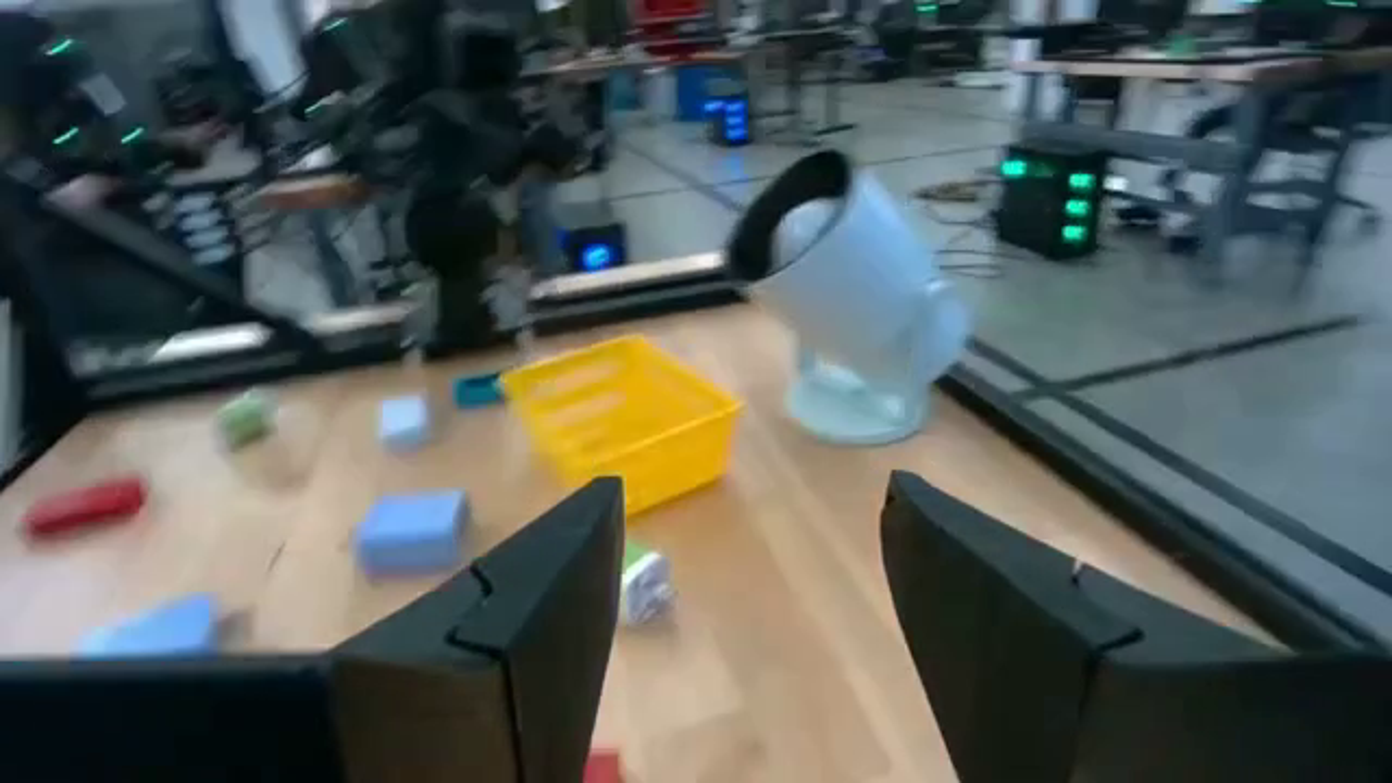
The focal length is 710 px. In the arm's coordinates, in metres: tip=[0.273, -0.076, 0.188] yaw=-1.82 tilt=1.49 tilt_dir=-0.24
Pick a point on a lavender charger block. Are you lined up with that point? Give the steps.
Lavender charger block: pixel (414, 525)
Where the gripper would land if lowered straight down: below the picture
Offset right in the picture ≈ -0.189 m
Offset up in the picture ≈ 0.242 m
Picture right, in the arm's axes = (cos(yaw), sin(yaw)) = (cos(-1.82), sin(-1.82)) = (-0.247, -0.969)
Picture up, in the arm's axes = (-sin(yaw), cos(yaw)) = (0.969, -0.247)
Move = offset right × picture right + offset up × picture up = -0.189 × (-0.247, -0.969) + 0.242 × (0.969, -0.247) = (0.281, 0.123) m
Target = tip + move = (0.273, -0.076) + (0.281, 0.123) = (0.554, 0.047) m
Distance to move = √(0.281² + 0.123²) = 0.307 m
Lined up (within 0.02 m)? 0.307 ≥ 0.02, so no
